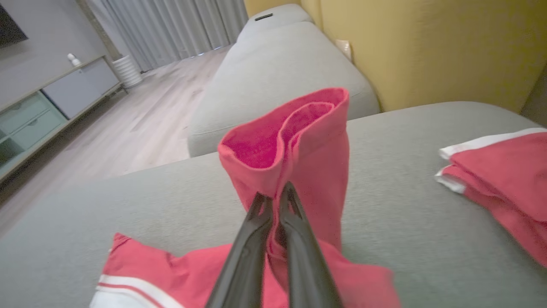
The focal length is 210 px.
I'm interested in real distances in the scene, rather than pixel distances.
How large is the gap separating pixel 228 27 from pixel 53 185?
118.05 inches

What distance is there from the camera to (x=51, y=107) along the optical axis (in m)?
1.744

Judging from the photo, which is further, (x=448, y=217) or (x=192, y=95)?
(x=192, y=95)

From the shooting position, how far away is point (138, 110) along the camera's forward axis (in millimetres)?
2044

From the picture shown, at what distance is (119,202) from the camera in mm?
372

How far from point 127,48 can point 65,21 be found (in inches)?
38.63

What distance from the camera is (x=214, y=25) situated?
3.120 metres

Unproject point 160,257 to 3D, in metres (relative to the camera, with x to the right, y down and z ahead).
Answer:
(-0.125, 0.096, 0.230)

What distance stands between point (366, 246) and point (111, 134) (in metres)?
2.170

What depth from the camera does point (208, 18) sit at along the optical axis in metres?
3.052

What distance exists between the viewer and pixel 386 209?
0.753ft

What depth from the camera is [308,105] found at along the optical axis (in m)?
0.117

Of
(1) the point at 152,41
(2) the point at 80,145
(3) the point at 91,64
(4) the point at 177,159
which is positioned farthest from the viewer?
(1) the point at 152,41

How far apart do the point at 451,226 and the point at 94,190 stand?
2.009 feet

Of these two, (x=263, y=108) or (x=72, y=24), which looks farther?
(x=72, y=24)

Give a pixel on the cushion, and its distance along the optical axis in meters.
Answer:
(422, 154), 0.277 meters

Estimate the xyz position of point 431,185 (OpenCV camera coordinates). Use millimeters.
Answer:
(182, 16, 238)

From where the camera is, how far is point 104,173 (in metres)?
1.288
